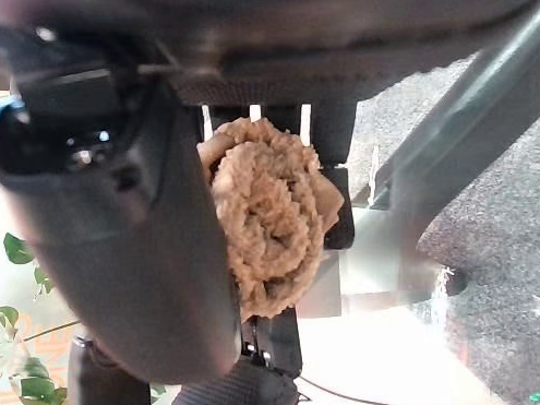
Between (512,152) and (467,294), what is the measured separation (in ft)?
0.845

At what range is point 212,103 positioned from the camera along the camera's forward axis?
77mm

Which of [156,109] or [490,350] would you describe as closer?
[156,109]

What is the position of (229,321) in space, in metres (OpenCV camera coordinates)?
(-0.011, 0.032, 0.089)

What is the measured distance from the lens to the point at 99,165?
0.054m

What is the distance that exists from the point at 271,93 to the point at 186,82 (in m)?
0.018

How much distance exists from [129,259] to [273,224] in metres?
0.040

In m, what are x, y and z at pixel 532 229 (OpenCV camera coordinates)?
(0.417, 0.043, 0.547)

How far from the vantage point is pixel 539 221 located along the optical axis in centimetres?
54.2

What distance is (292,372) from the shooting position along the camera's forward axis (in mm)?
194

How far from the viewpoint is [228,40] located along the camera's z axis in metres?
0.052

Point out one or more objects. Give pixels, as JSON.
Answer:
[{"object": "cloth", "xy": [272, 218]}]

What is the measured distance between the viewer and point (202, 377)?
9.3 centimetres

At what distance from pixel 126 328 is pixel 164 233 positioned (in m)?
0.027

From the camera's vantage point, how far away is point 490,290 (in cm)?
58.2

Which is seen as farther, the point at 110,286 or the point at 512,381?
the point at 512,381

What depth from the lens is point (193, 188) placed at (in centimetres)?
6.9
